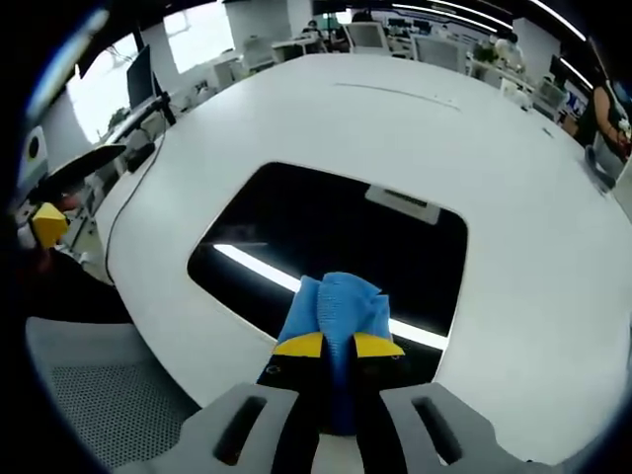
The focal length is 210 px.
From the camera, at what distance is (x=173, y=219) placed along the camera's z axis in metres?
0.208

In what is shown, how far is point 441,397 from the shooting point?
1.82 inches

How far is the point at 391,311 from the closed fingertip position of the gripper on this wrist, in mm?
33

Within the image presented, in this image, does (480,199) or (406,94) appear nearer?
(480,199)

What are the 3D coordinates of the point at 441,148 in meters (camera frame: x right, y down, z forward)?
(0.151, -0.124, 0.229)

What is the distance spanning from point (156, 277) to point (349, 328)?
0.683ft

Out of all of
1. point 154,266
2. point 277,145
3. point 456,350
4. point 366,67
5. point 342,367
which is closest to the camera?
point 342,367

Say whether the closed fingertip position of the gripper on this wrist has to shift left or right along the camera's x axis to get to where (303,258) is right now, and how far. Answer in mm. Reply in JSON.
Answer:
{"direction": "left", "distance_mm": 31}

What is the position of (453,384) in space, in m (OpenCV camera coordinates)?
(0.088, 0.101, 0.101)

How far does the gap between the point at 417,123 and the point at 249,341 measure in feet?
1.143

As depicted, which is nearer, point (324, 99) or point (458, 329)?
point (458, 329)

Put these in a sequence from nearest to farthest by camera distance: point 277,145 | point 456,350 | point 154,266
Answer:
point 456,350
point 154,266
point 277,145

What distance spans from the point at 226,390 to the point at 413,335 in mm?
142

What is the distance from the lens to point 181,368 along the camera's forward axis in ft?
0.391

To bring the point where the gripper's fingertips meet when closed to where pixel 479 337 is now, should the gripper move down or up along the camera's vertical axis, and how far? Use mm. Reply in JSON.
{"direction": "down", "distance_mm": 18}

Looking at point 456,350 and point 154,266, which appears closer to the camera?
point 456,350

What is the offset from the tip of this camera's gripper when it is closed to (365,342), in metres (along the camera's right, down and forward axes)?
(0.007, -0.005, -0.033)

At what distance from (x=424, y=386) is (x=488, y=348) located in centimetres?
10.9

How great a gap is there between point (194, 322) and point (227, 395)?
125 mm

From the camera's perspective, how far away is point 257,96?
1.342 feet

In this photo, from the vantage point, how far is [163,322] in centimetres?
14.1

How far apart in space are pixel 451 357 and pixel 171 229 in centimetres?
30.7

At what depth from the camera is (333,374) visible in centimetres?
8.8

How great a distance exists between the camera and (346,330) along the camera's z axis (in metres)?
0.105

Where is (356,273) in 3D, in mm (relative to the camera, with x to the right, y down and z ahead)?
(20, 23, 149)

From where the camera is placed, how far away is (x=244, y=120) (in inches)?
12.77

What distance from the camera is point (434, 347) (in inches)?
4.52
